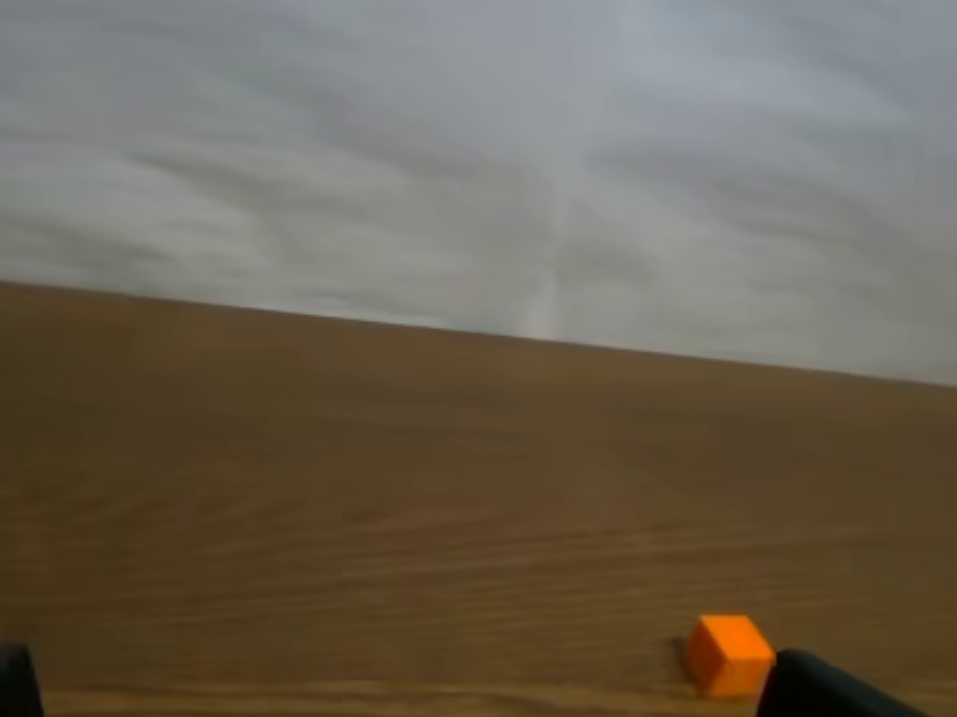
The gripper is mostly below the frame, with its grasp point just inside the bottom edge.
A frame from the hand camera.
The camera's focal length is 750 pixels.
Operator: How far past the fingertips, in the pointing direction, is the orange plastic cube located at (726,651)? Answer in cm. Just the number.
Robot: 19.4
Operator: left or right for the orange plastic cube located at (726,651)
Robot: right
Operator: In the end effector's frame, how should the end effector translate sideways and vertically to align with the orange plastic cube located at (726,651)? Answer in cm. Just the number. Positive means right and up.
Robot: [14.0, -17.2]
